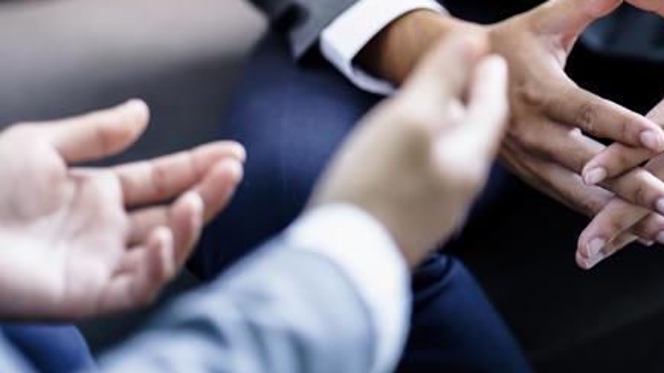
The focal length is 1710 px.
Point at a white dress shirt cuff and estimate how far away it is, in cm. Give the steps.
Position in the image: (364, 274)
Opposite edges: (328, 205), (402, 350)
Apparent size = sqrt((402 - 328)^2 + (350 - 205)^2) = 163 px
Physical size: about 8.0 cm
Distance = focal length * physical size / apparent size = 1710 * 8.0 / 163 = 83.9 cm
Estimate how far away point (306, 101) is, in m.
1.177
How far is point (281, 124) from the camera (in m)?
1.150
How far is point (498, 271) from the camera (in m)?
1.224
